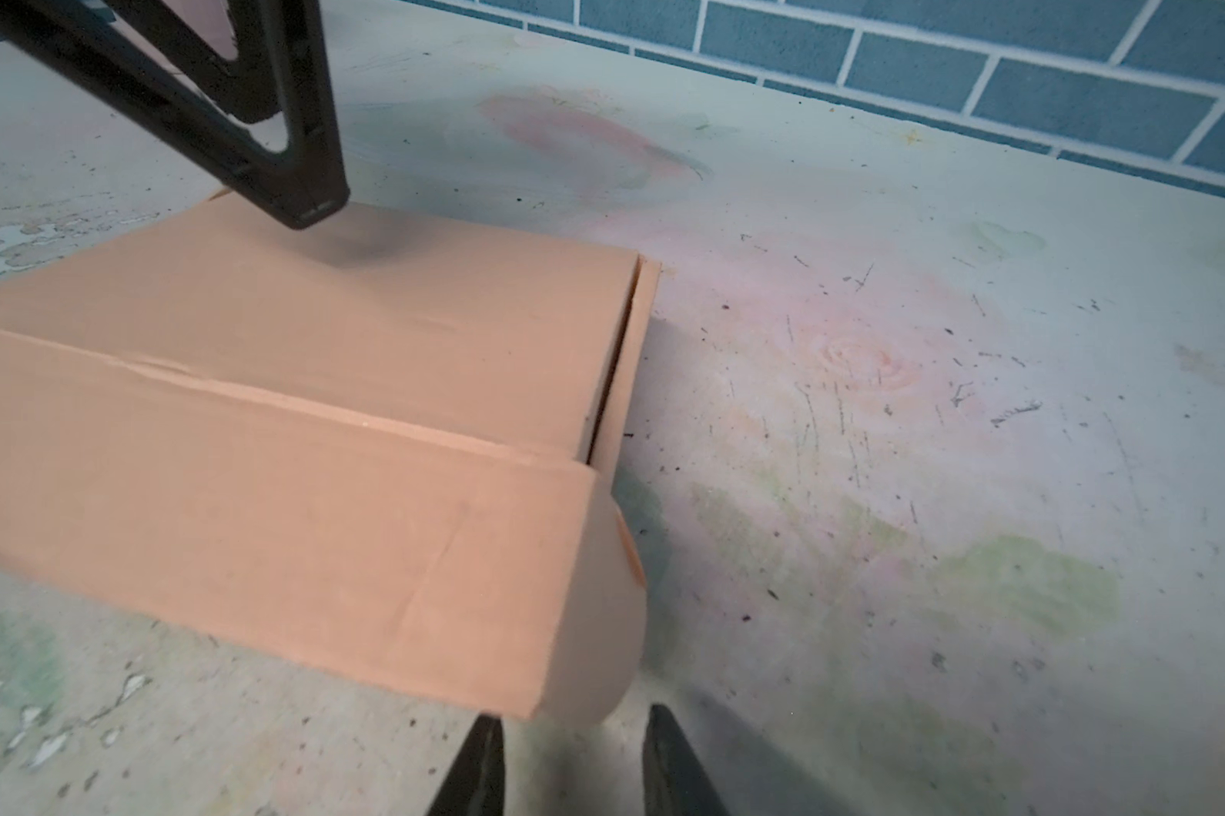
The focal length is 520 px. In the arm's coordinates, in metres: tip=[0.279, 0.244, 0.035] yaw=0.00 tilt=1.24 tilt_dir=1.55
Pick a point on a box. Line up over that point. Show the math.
Box: at (262, 432)
Spot straight below the gripper: (558, 768)
Error right in the picture ≈ -0.056 m
Error up in the picture ≈ 0.035 m
Picture right, in the arm's axes = (cos(yaw), sin(yaw)) = (cos(0.00), sin(0.00)) = (1.000, 0.000)
Picture up, in the arm's axes = (-sin(yaw), cos(yaw)) = (0.000, 1.000)
Move = error right · picture right + error up · picture up = -0.056 · (1.000, 0.000) + 0.035 · (0.000, 1.000) = (-0.056, 0.035) m
New position = tip + move = (0.279, 0.244) + (-0.056, 0.035) = (0.223, 0.279) m
Distance to move = √((-0.056)² + 0.035²) = 0.066 m
Lined up before the move (within 0.02 m)? 0.066 ≥ 0.02, so no
